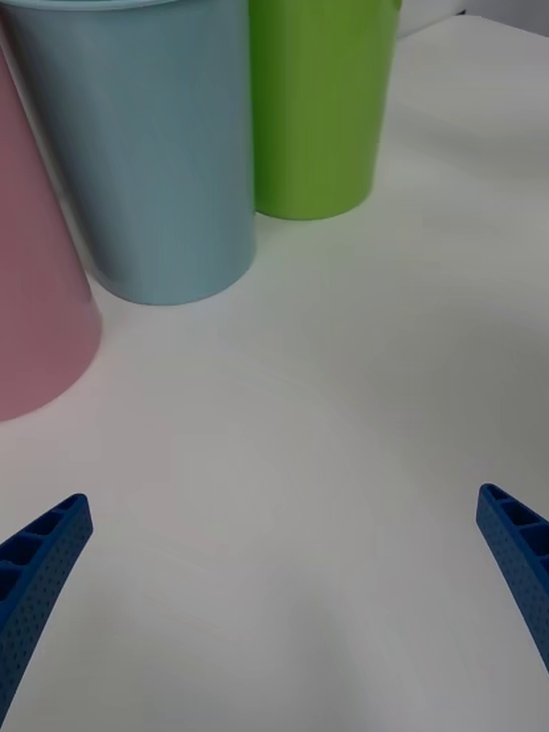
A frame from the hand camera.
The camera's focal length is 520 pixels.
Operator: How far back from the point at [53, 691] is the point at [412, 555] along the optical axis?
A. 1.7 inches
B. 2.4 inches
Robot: A
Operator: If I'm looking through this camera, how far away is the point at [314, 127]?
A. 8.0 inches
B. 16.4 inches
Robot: B
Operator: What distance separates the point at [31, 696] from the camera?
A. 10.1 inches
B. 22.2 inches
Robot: A
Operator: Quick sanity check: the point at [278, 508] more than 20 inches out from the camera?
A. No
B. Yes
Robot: A
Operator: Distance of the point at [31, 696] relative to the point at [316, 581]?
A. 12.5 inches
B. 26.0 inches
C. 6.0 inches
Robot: C
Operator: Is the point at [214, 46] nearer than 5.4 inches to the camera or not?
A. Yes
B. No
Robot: B
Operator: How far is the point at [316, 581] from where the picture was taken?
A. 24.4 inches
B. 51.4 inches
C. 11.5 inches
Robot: C
